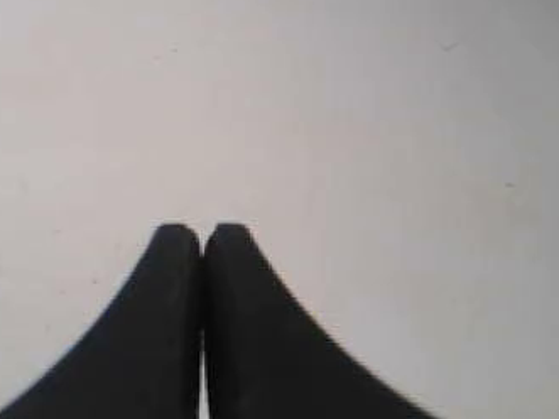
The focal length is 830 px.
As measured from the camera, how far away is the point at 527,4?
0.536m

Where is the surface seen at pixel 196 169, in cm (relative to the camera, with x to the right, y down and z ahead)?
(-4.1, -1.9, 41.5)

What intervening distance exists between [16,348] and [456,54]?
299mm

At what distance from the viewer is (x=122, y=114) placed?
1.478 feet

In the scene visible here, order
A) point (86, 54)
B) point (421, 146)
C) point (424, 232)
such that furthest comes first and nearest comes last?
point (86, 54), point (421, 146), point (424, 232)

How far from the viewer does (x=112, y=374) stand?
78mm

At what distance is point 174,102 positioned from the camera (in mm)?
458

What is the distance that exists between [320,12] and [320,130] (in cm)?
12.4

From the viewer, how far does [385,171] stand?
0.415m

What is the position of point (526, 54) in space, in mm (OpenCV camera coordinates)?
(141, -89, 491)

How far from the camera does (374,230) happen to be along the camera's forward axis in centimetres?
38.5

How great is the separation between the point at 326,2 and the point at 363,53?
0.218 ft

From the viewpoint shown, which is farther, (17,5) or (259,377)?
(17,5)

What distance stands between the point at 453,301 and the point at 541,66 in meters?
0.189

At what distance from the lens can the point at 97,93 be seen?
464mm

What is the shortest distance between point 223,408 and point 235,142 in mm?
347

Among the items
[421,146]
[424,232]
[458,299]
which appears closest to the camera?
[458,299]

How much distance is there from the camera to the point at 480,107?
0.454 meters

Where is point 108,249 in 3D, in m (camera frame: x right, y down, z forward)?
(-0.077, 0.018, 0.374)

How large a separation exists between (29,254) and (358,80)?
0.687 feet

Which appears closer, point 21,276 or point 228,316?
point 228,316

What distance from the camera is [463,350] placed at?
0.338m

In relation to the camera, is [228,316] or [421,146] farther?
[421,146]
